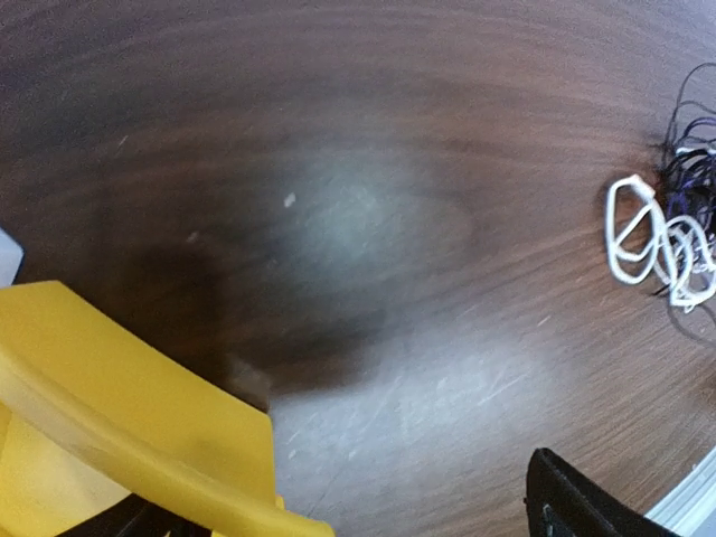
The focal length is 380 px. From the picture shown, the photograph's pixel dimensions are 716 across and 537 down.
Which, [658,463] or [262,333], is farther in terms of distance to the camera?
[658,463]

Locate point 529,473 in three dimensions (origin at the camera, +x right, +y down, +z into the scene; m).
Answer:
(0.046, 0.055, 0.091)

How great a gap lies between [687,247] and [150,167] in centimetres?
31.7

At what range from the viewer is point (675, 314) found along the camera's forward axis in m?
0.21

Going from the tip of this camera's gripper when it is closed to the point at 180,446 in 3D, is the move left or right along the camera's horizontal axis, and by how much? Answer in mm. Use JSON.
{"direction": "left", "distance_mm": 47}

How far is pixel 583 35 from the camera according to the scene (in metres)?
0.17

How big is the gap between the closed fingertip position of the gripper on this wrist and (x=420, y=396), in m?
0.07

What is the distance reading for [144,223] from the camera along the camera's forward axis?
0.12 m

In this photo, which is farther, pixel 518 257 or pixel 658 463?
pixel 658 463

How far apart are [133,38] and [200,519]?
0.559ft

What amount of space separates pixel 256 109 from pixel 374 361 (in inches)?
4.32

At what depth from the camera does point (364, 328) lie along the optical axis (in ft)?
0.48

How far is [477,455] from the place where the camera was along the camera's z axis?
0.17 metres

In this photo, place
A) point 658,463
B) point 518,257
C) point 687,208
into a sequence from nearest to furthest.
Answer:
1. point 518,257
2. point 687,208
3. point 658,463

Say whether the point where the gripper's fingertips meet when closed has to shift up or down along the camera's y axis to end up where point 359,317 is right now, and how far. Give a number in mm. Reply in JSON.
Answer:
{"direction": "up", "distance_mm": 38}

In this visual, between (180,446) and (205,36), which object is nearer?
(180,446)

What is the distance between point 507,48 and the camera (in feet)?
0.52

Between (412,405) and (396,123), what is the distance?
0.388 feet

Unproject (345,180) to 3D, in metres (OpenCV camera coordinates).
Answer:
(-0.009, -0.038, 0.141)

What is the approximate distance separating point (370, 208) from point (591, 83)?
0.16 metres

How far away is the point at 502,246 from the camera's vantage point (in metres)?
0.16

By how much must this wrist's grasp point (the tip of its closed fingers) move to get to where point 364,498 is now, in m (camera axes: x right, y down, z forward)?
(-0.003, 0.046, 0.058)

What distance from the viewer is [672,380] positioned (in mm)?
214

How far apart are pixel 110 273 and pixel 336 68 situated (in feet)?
0.39

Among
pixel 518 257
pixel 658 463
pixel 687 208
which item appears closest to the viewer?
pixel 518 257

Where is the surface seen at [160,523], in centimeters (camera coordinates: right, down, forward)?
(-4.6, 5.4, 6.3)

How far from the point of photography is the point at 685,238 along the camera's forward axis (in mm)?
197
